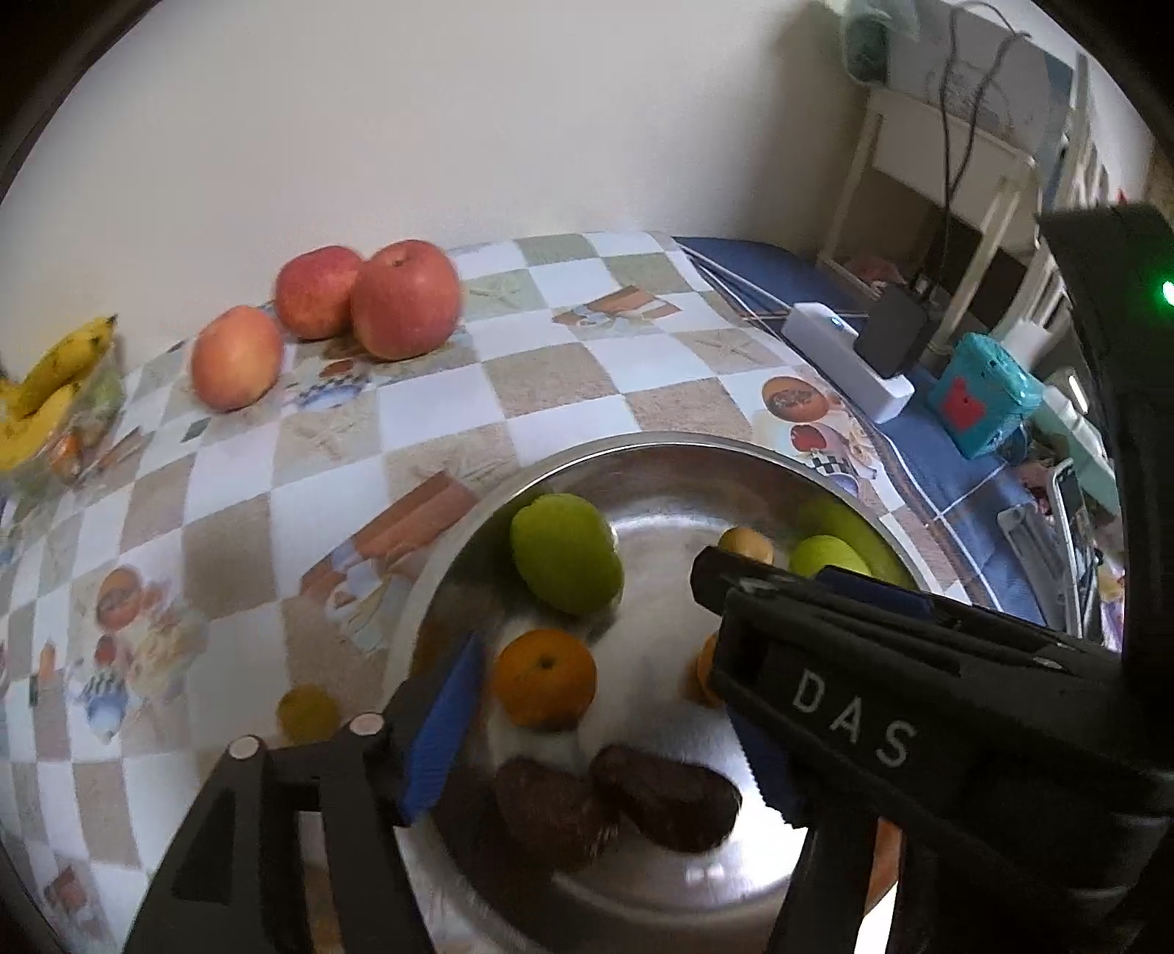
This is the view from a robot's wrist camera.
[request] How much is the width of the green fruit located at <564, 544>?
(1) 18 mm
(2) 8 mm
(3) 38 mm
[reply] (3) 38 mm
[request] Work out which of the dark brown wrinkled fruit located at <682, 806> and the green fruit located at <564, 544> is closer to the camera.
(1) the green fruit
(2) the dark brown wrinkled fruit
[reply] (2) the dark brown wrinkled fruit
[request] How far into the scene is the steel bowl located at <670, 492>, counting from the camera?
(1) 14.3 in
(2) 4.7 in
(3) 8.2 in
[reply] (3) 8.2 in
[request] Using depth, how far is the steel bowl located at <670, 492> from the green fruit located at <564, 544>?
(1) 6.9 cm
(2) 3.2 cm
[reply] (1) 6.9 cm
